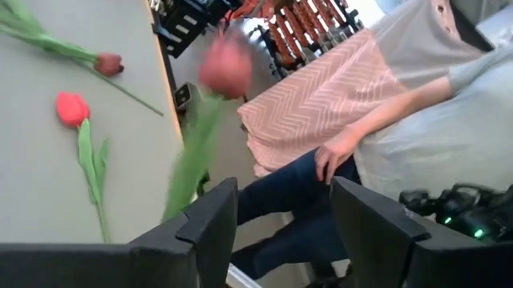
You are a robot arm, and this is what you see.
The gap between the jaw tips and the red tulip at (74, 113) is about 13.4 inches.
